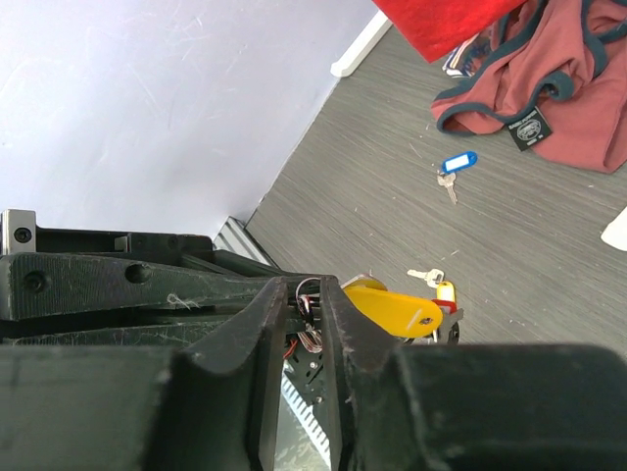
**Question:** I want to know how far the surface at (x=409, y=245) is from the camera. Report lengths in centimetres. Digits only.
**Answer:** 54.6

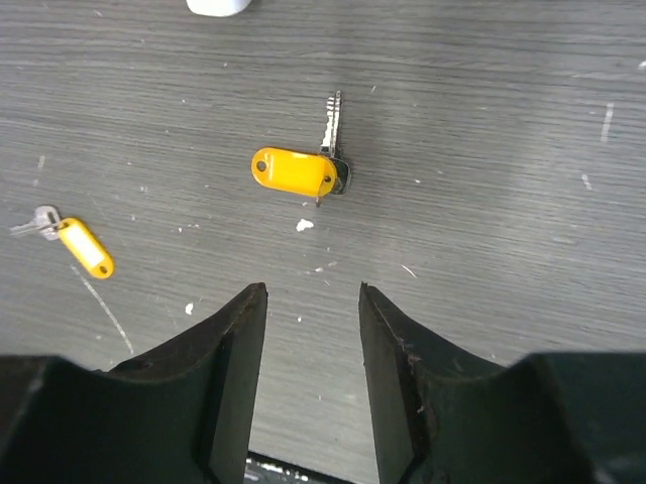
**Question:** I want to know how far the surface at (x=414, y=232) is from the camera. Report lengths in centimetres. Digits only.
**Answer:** 21.4

